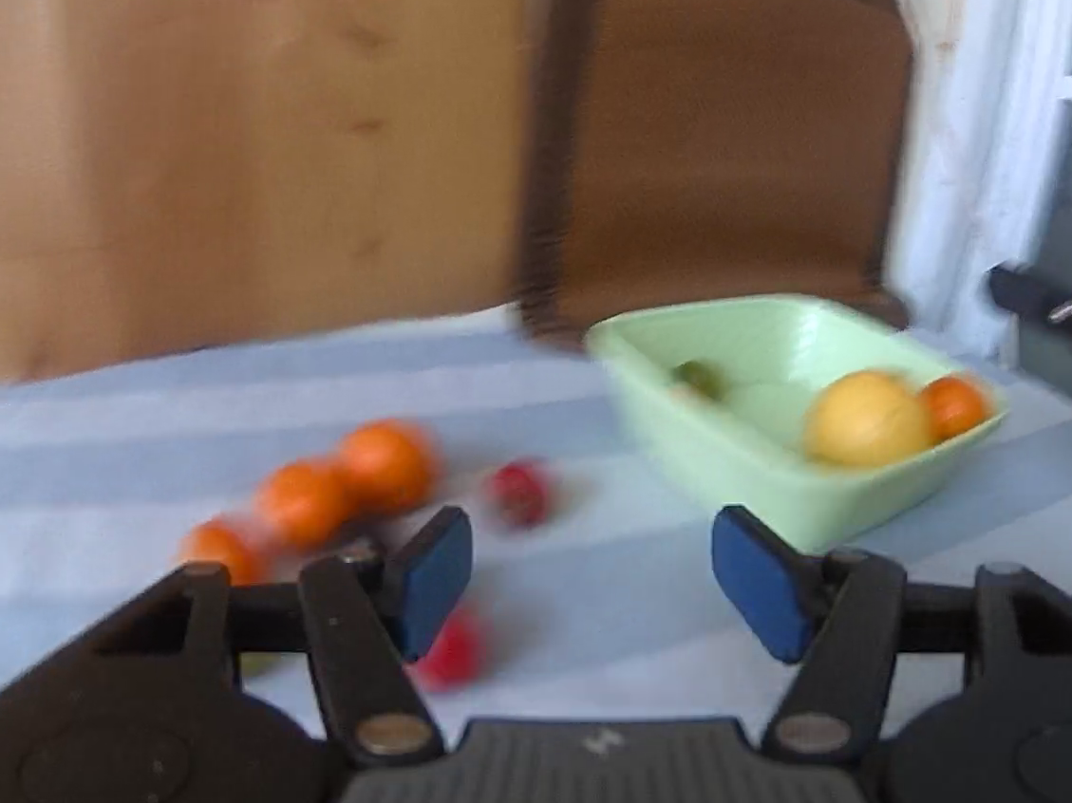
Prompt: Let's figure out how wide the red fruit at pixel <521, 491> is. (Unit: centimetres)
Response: Around 2.4 cm across.

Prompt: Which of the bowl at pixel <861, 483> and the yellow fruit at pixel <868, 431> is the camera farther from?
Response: The yellow fruit sits farther back.

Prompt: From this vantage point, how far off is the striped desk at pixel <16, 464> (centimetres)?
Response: The camera is 26.4 cm from the striped desk at pixel <16, 464>.

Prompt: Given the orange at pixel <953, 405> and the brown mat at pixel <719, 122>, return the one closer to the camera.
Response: Closer: the orange

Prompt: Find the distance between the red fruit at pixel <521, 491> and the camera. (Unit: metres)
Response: Looks like 0.278 m.

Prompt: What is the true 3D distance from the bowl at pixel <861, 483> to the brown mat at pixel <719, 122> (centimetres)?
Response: Roughly 34.0 cm in a straight line.

